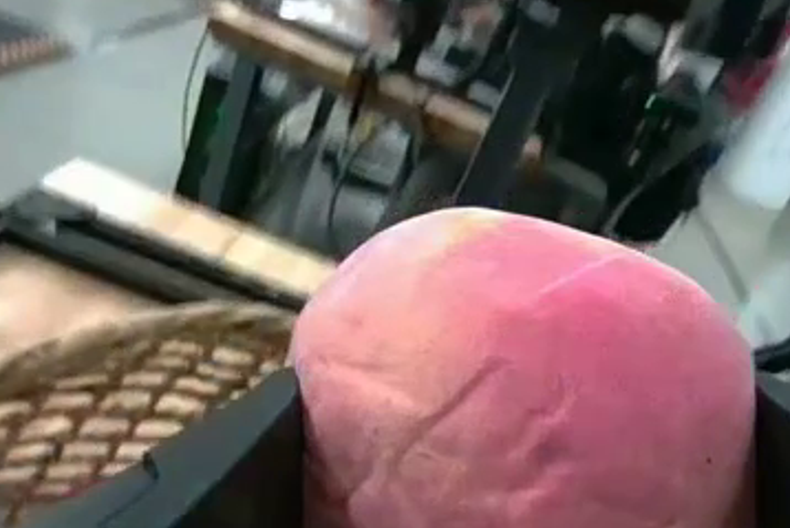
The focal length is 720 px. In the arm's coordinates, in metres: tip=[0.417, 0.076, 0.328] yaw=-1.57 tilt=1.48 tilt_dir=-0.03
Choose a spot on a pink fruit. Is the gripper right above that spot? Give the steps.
Pink fruit: at (524, 367)
Where the gripper would land: (538, 407)
Gap right in the image ≈ -0.010 m
Gap up in the image ≈ -0.016 m, after correcting for the viewing angle (in raw pixels, the point is above the landing spot)
Image right, in the arm's axes = (cos(yaw), sin(yaw)) = (cos(-1.57), sin(-1.57)) = (0.001, -1.000)
Image up, in the arm's axes = (-sin(yaw), cos(yaw)) = (1.000, 0.001)
Move = gap right × image right + gap up × image up = -0.010 × (0.001, -1.000) + (-0.016) × (1.000, 0.001) = (-0.016, 0.010) m
Target = tip + move = (0.417, 0.076) + (-0.016, 0.010) = (0.401, 0.086) m
Distance to move = √((-0.016)² + 0.010²) = 0.019 m
Lined up (within 0.02 m)? 0.019 < 0.02, so yes
